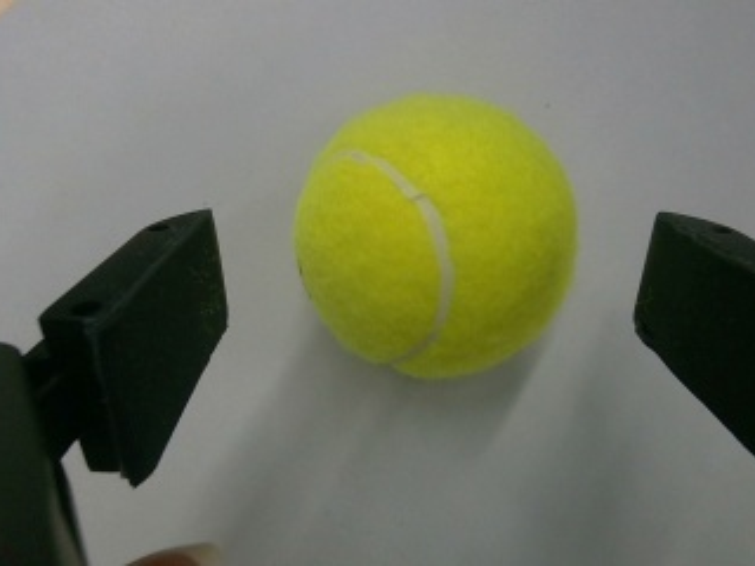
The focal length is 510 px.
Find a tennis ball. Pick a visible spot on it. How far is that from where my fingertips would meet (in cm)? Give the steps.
Where the fingertips would meet: at (421, 260), depth ≈ 10.8 cm
Tennis ball: at (435, 218), depth ≈ 9.6 cm
Ahead = object depth − fingertip depth = 9.6 − 10.8 = -1.2 cm
Right of the fingertips ≈ 0.2 cm
Down from the fingertips ≈ -0.7 cm
Straight-line distance = √(ahead² + right² + down²) = √((-1.2)² + 0.2² + (-0.7)²) = 1.4 cm
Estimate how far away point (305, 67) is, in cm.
18.2
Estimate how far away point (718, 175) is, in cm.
17.4
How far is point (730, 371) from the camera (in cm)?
7.9
